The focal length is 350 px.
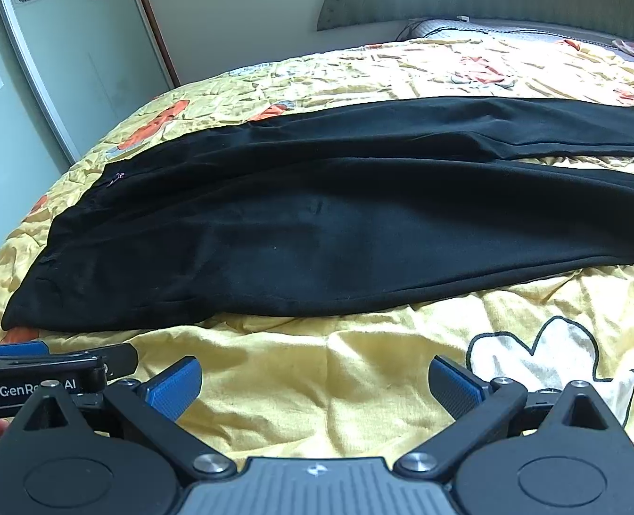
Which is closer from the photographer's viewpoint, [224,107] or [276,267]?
[276,267]

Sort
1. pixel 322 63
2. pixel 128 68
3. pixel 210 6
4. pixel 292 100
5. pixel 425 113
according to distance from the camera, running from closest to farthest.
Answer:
pixel 425 113 < pixel 292 100 < pixel 322 63 < pixel 128 68 < pixel 210 6

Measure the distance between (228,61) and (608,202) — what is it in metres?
1.790

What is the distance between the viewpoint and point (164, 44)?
146.5cm

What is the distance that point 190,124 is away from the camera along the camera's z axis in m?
0.440

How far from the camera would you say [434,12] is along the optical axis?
48.57 inches

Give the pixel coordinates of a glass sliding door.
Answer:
(61, 56)

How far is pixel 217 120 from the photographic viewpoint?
42.3cm

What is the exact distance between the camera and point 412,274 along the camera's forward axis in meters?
0.192

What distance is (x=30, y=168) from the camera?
75.2 centimetres

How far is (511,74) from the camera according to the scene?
0.374 meters

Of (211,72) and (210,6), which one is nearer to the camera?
(210,6)

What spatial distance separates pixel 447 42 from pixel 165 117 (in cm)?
52.8

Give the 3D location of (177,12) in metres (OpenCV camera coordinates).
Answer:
(-0.690, -1.237, 1.353)

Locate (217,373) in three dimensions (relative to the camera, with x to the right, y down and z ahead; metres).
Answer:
(-0.052, 0.060, 0.172)

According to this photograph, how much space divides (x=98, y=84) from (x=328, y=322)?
4.216 feet

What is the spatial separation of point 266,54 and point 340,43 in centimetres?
36.5

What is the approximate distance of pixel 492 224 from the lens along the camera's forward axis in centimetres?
20.5
